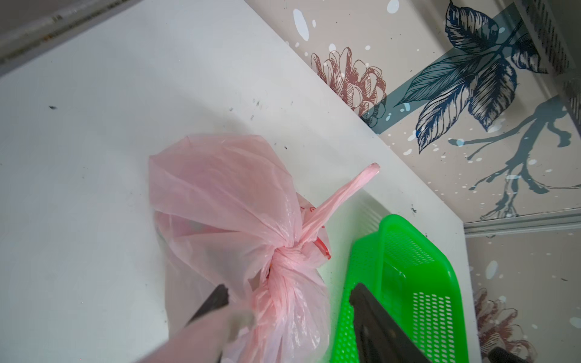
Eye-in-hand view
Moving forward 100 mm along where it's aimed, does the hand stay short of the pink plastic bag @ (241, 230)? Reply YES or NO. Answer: NO
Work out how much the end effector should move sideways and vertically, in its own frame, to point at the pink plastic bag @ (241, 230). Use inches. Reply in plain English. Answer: The alignment correction needed for the pink plastic bag @ (241, 230) in gripper coordinates is 1.6 in to the left and 1.1 in down.
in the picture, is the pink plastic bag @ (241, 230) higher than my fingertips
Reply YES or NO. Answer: YES.
